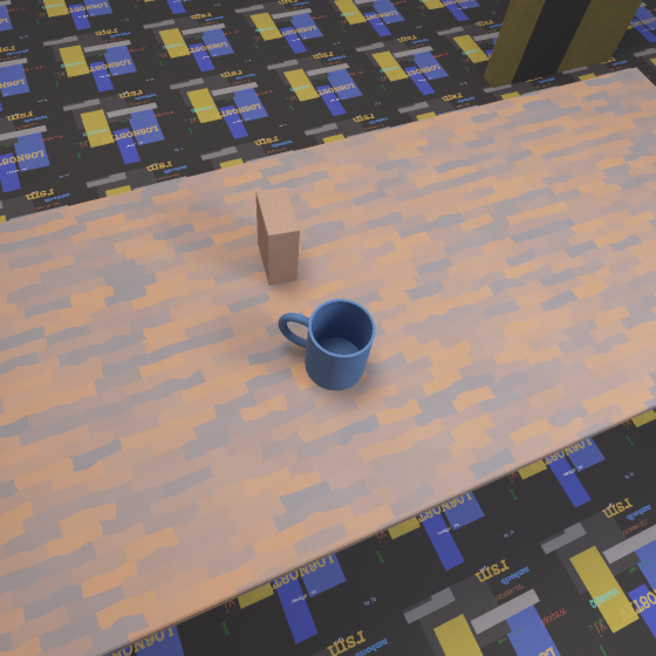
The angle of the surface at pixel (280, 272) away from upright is 0°.
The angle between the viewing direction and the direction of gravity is 30°.
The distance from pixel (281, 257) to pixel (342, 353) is 13.4 cm.
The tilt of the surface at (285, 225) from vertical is 89°.
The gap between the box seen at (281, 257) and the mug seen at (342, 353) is 7.8 cm.
